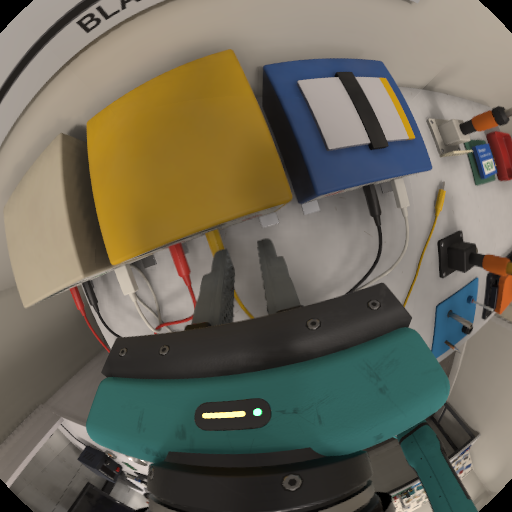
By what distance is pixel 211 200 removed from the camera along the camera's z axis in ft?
0.343

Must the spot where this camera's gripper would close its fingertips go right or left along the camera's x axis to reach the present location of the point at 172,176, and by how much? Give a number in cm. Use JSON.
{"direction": "left", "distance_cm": 3.9}

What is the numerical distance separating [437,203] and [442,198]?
0.011 m

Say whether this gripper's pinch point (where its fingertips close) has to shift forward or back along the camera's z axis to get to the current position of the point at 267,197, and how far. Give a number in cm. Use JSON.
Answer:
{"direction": "back", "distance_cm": 4.9}

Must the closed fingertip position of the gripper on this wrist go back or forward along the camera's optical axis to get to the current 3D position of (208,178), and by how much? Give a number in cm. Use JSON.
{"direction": "back", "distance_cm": 5.0}

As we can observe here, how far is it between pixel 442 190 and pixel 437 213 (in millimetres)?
34

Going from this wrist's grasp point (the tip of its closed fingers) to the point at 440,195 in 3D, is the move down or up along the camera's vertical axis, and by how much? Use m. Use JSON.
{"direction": "up", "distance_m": 0.080}

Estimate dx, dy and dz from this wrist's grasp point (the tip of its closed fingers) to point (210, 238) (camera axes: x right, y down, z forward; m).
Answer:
(-0.029, -0.014, 0.010)

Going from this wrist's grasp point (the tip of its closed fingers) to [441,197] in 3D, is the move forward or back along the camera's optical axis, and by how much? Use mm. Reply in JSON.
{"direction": "forward", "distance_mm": 30}

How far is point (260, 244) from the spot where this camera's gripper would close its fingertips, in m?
0.018

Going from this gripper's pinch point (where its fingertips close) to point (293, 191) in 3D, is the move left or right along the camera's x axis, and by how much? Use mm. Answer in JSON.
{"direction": "right", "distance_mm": 46}

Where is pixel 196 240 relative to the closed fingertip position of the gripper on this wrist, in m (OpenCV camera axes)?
(-0.055, -0.016, 0.056)

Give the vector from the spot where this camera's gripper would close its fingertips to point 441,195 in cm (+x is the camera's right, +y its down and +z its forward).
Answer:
(25.3, -8.0, 3.0)

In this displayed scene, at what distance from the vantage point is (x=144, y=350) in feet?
0.202

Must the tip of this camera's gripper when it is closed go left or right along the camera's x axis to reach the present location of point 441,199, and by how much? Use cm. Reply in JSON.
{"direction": "right", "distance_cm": 25.1}

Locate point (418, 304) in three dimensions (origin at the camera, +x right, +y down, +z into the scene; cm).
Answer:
(22.7, 6.8, 21.6)

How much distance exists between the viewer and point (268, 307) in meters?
0.087

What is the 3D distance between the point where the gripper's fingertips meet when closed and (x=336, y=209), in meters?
0.115

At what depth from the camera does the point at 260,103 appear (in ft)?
0.599
